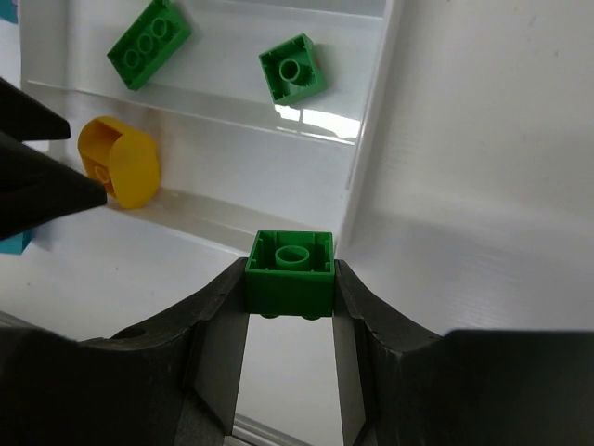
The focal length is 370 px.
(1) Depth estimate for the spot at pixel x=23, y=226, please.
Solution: 18.8 cm
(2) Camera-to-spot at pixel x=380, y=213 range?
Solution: 24.6 cm
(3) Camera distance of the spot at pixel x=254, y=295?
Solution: 12.8 cm
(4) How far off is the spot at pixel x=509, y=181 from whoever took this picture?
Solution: 21.8 cm
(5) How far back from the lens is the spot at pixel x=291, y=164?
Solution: 25.5 cm
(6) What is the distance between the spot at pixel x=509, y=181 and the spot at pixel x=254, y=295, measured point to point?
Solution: 17.4 cm
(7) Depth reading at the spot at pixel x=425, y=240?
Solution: 24.0 cm
